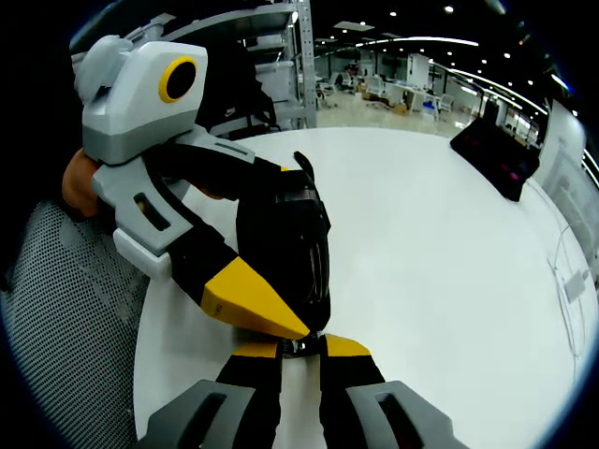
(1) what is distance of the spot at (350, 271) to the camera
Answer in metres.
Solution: Close to 0.159 m.
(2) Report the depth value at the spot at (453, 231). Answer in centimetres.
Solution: Roughly 17.3 cm from the viewpoint.
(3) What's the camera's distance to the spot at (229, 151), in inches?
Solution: Estimated at 5.5 in.
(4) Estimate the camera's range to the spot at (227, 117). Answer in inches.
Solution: Looks like 36.5 in.
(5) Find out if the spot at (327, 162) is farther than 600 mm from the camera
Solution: no
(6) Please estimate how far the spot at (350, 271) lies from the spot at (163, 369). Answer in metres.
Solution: roughly 0.182 m
